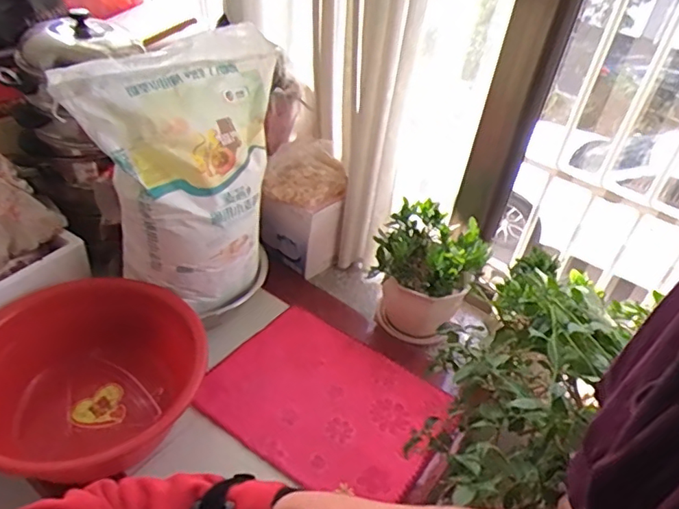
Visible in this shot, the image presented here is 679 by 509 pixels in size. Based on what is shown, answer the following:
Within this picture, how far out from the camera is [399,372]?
122.1cm

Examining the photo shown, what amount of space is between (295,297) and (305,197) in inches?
11.58

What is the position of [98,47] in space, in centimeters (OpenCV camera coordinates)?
(-48.3, -41.5, 108.3)

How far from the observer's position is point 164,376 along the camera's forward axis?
111.0 cm

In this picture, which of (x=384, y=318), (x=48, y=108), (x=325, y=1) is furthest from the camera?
(x=384, y=318)

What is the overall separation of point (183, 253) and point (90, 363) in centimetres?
29.8

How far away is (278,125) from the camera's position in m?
1.346

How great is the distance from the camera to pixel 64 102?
0.963 metres

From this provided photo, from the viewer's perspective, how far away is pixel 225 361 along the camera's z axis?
1.180 metres

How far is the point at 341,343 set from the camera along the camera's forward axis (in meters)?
1.260

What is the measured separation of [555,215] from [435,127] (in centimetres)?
38.5

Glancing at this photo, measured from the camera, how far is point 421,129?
1.373m

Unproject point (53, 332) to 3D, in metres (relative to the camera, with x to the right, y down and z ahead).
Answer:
(-0.582, 0.158, 1.098)

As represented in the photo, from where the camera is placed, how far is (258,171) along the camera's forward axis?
3.724 ft

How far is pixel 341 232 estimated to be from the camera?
1.420m

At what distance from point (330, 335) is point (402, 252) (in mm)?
259

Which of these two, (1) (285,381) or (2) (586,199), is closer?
(1) (285,381)

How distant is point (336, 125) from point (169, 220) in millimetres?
569

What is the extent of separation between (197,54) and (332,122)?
479 millimetres

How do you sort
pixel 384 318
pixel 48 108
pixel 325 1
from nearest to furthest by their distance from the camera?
pixel 48 108 < pixel 325 1 < pixel 384 318

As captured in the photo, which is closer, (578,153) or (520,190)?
(578,153)

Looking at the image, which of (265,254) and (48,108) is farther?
(265,254)

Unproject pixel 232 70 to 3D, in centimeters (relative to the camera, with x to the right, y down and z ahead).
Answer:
(-21.6, -37.0, 108.7)
